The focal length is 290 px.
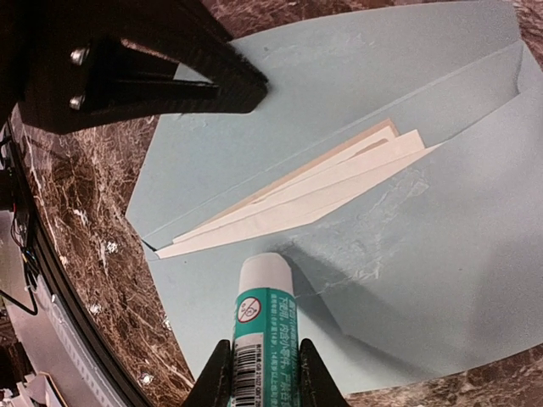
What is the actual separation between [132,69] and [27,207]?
0.330 metres

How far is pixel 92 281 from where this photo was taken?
0.714 feet

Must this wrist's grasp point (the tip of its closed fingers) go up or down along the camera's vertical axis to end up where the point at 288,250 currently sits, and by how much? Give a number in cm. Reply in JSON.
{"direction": "up", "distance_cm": 3.2}

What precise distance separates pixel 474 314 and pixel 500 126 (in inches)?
2.75

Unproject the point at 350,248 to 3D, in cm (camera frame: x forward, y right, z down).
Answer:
(10.8, 3.4, 1.7)

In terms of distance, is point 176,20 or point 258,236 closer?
point 176,20

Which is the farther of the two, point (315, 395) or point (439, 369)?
point (439, 369)

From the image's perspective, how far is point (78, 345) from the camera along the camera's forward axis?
9.83 inches

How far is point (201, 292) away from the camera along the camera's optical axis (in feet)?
0.486

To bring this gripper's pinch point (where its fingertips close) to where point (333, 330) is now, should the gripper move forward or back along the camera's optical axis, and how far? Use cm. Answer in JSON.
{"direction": "forward", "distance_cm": 2.0}

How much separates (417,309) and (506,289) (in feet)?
0.120

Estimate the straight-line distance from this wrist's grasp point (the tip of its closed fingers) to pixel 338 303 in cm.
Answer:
3.7

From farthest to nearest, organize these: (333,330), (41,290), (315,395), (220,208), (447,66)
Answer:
(41,290) → (220,208) → (333,330) → (447,66) → (315,395)

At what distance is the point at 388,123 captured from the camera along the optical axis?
0.097 m

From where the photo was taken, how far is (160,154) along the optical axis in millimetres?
130

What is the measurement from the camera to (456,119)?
0.278 ft

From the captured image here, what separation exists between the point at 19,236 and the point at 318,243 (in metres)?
0.427

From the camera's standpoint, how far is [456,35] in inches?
2.93

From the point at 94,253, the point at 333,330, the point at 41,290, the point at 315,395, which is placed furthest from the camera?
the point at 41,290

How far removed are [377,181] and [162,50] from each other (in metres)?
0.084

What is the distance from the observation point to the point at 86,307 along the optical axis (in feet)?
0.756

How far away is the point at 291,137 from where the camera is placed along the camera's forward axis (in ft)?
0.362

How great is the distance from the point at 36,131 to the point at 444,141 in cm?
41.4

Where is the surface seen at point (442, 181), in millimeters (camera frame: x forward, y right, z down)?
(90, 64, -8)

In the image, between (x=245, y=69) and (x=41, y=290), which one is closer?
(x=245, y=69)

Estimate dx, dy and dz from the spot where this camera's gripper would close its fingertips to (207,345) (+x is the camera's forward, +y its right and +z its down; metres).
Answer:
(0.057, -0.032, 0.028)

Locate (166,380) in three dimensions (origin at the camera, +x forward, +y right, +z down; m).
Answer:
(0.177, -0.070, 0.128)
